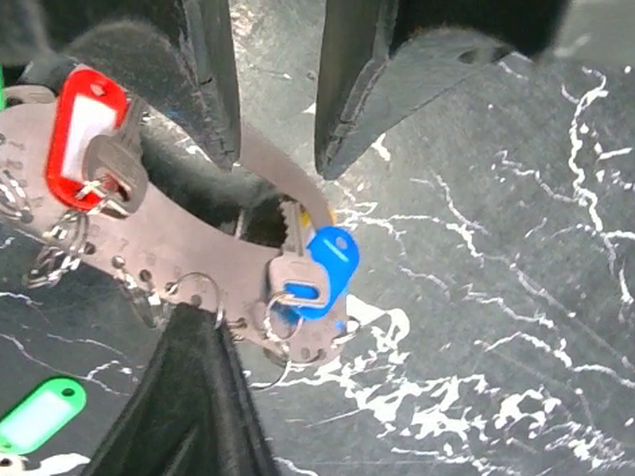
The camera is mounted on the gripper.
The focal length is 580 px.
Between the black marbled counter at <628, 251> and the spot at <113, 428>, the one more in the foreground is the spot at <113, 428>.
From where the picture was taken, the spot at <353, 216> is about 26.7 cm away.
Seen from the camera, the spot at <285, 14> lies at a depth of 21.8 cm.
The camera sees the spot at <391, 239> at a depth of 27.9 cm.
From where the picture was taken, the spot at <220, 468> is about 14.6 cm away.
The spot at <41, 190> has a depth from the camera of 16.7 cm.
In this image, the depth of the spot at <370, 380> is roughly 31.4 cm.
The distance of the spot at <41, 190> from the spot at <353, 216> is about 14.0 cm.
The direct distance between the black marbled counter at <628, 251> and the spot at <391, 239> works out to 14.4 cm.
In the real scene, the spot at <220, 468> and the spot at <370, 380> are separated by 17.7 cm, point to point.
